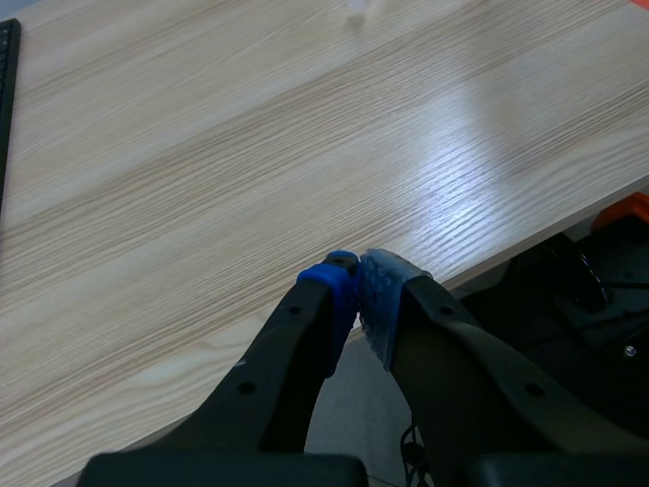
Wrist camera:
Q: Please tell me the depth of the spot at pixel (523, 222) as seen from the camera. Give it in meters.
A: roughly 0.221 meters
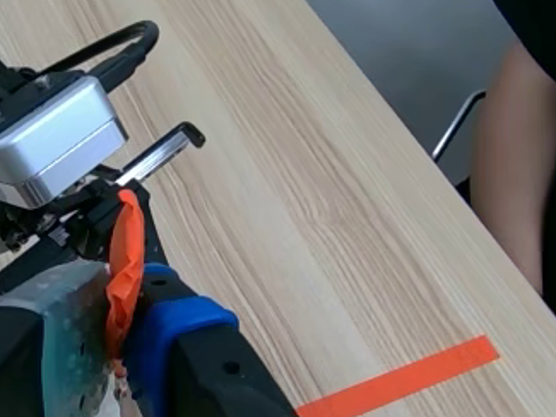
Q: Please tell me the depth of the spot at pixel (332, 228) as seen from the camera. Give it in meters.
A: roughly 0.552 meters
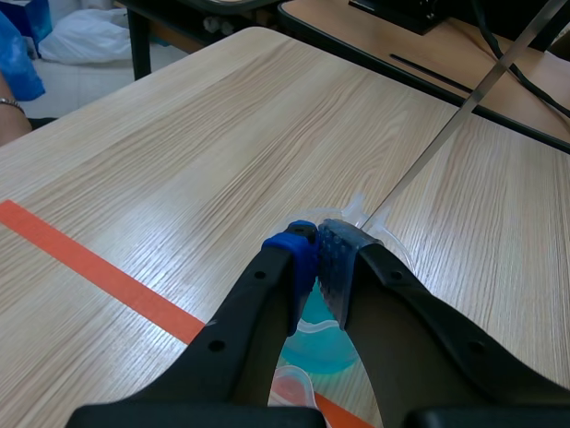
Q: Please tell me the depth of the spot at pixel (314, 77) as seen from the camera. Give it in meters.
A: roughly 0.563 meters
